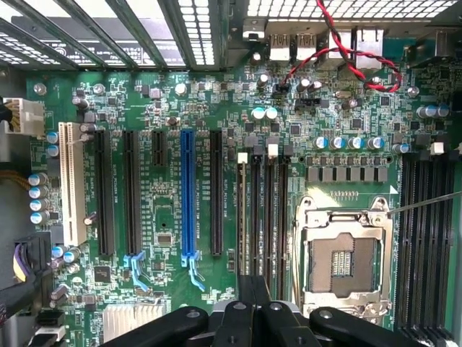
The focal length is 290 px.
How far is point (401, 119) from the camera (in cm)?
21.2
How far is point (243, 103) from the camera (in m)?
0.208
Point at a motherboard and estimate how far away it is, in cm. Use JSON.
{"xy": [180, 182], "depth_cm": 21.2}
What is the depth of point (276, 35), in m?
0.187
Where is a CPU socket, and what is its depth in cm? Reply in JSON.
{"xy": [345, 254], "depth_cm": 21.8}
